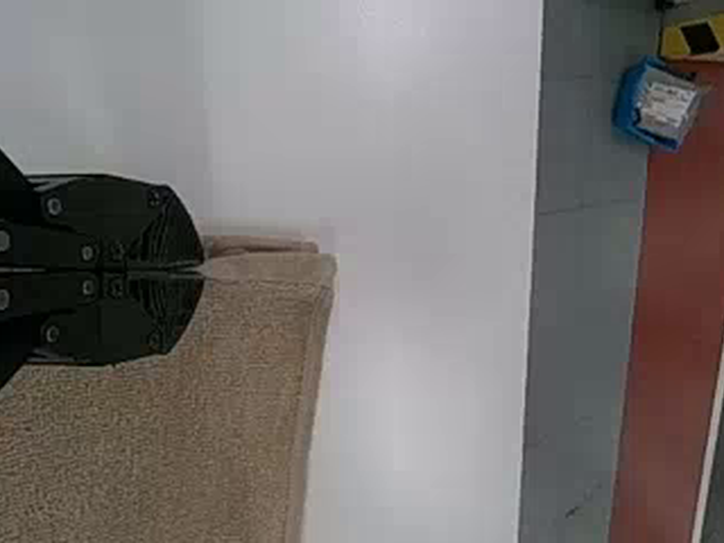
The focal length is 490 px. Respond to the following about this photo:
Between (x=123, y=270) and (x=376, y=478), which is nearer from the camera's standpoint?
(x=123, y=270)

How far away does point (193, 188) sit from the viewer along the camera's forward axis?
0.207 meters

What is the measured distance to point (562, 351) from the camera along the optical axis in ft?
5.744

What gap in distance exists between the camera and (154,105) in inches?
7.63

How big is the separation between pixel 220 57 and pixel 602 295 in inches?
74.16

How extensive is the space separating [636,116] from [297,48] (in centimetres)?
171.8

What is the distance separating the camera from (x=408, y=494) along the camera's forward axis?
1.020 ft

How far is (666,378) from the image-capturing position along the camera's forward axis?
2198mm

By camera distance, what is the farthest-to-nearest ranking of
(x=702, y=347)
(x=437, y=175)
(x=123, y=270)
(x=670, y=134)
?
(x=702, y=347), (x=670, y=134), (x=437, y=175), (x=123, y=270)

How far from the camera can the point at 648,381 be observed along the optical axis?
2.120 metres

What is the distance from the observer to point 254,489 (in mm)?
249

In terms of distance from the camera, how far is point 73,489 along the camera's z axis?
0.679 feet

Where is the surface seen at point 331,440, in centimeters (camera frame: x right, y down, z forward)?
(-1.7, 9.3, 27.1)

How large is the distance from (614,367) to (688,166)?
86.8 cm

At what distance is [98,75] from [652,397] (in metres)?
2.515

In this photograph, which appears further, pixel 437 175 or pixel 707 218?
pixel 707 218

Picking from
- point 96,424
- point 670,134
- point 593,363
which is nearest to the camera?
point 96,424

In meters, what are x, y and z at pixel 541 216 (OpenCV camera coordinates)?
(0.574, -0.177, 1.556)

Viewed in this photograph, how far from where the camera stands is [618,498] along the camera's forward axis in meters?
2.187

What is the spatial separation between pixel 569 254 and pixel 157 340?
1686 millimetres

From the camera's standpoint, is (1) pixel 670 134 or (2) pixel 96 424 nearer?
(2) pixel 96 424

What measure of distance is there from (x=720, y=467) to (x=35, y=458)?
137.36 inches

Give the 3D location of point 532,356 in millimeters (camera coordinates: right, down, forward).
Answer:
(586, 291, 1674)
